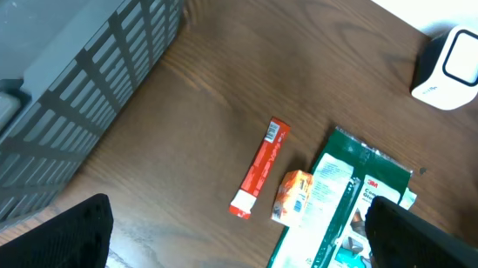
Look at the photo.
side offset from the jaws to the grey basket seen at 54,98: 135 mm to the left
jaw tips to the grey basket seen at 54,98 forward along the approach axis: 115 mm
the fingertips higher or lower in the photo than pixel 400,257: higher
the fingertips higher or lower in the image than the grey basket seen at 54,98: lower
